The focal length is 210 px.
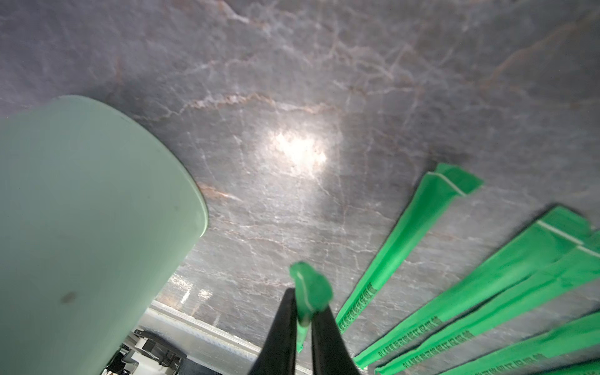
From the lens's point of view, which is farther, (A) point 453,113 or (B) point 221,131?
(B) point 221,131

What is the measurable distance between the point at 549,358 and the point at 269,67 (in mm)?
211

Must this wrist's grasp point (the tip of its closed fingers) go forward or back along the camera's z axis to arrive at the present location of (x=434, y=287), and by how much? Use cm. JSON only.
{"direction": "forward", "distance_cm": 1.9}

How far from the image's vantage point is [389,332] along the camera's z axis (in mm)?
159

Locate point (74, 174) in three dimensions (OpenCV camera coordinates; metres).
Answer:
(-0.087, -0.003, 0.081)

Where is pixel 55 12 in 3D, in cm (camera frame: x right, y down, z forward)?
(-9.4, -6.0, 8.0)

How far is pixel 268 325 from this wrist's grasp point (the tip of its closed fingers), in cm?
17.5

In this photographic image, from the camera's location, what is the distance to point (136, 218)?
9.2 centimetres

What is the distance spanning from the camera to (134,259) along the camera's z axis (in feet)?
0.302

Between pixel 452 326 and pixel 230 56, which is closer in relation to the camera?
pixel 230 56

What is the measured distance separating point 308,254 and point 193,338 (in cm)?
45.5

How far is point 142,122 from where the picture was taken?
102 millimetres

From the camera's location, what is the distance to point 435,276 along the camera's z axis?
0.108 m

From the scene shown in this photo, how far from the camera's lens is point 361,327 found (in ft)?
0.559

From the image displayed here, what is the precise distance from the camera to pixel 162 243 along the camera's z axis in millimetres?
104

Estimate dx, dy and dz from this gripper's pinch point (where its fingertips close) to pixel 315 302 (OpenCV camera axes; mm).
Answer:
(5, -8, -14)

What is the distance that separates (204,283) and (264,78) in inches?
8.26

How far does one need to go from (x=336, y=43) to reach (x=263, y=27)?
0.023m

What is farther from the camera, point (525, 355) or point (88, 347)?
point (525, 355)

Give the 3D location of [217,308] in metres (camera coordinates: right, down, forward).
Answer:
(-0.102, 0.143, 0.254)

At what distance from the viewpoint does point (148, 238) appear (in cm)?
9.7

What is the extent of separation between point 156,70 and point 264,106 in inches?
1.79

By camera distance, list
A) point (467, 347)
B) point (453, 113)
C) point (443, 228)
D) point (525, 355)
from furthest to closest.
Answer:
point (467, 347) > point (525, 355) > point (443, 228) > point (453, 113)

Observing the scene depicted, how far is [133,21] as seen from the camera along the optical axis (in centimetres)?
7.3

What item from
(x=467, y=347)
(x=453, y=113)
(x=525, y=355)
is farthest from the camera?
(x=467, y=347)

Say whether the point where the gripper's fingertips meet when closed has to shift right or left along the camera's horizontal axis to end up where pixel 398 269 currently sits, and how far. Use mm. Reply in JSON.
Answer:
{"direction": "right", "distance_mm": 52}

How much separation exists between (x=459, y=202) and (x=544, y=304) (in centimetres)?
7.5
